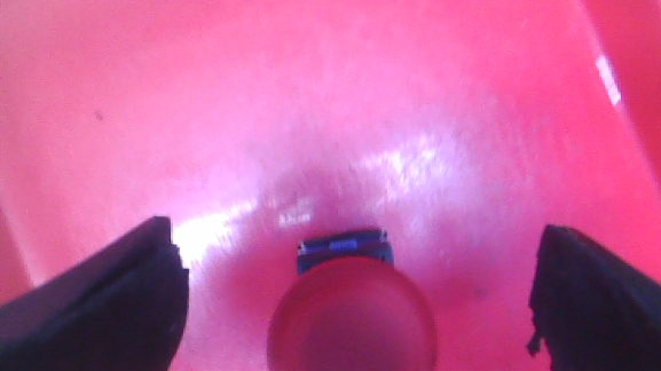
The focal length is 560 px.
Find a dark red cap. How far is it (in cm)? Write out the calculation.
Position in the image: (352, 342)
Edge pixels: (268, 345), (435, 345)
Size in pixels = 435 - 268 = 167 px
Actual size: about 3.7 cm
Depth = focal length * actual size / size in pixels = 560 * 3.7 / 167 = 12.4 cm
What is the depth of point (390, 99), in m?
0.21
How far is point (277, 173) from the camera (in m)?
0.20
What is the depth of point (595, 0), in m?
0.21
